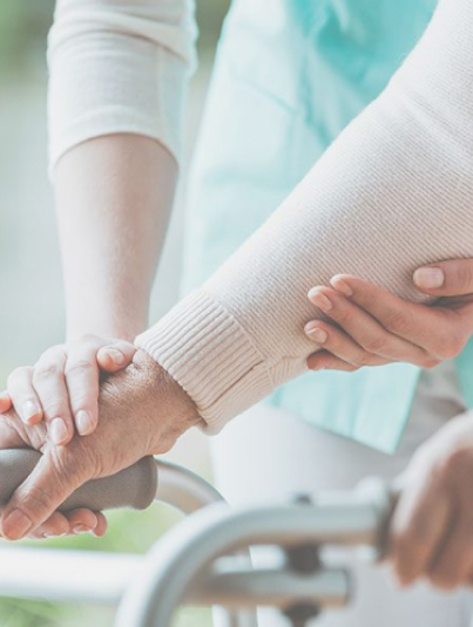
the ribbed sweater cuff distance from lens: 4.2 feet
depth at the point at x=321, y=257: 4.2 feet
the point at x=107, y=167 camera distance: 4.7 feet
direct distance the ribbed sweater cuff at x=209, y=358–the point at x=153, y=95: 1.0 feet
the point at x=135, y=114 z-depth: 4.8 feet
